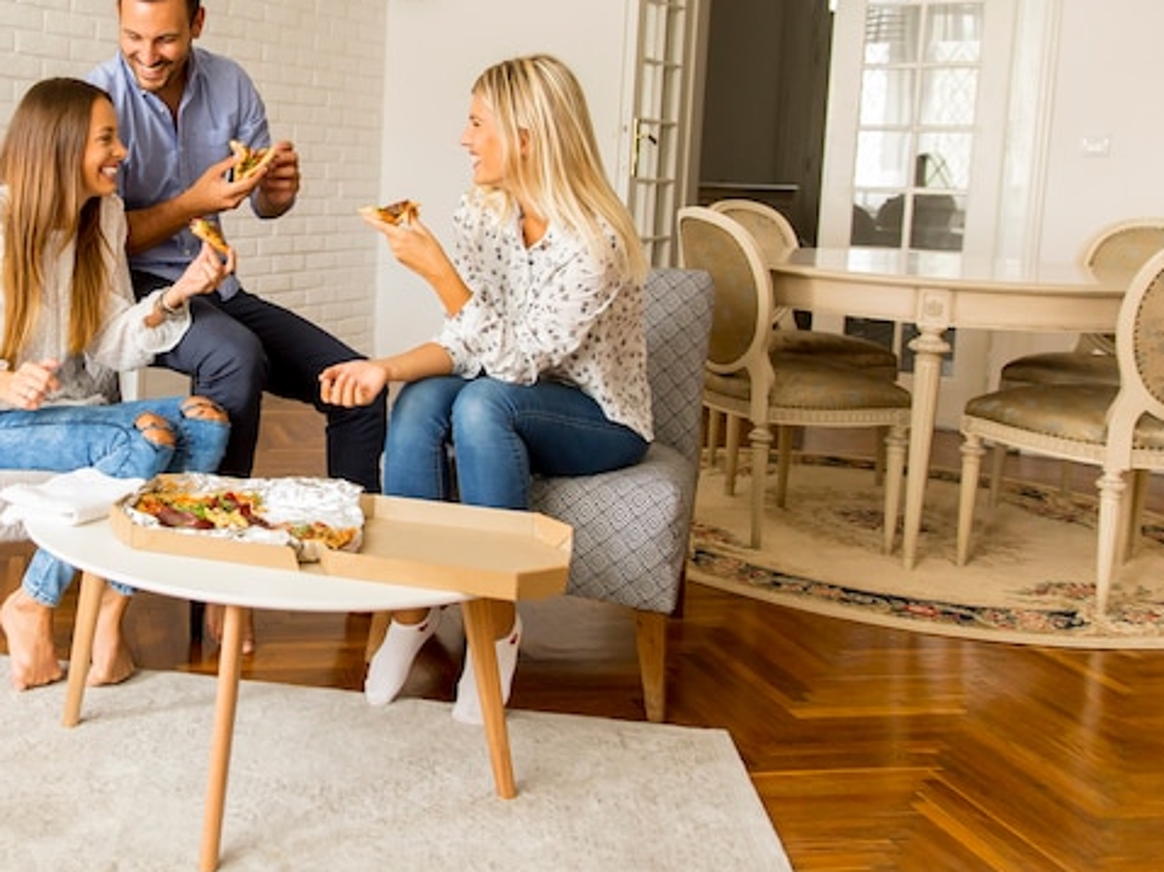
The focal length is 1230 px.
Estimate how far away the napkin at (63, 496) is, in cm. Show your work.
Edge pixels: (1, 510), (146, 482)
Physical size ≈ 21.4 cm
Size in pixels = sqrt((146 - 1)^2 + (510 - 482)^2) = 148 px
Distance = focal length * physical size / size in pixels = 1230 * 21.4 / 148 = 177.9 cm
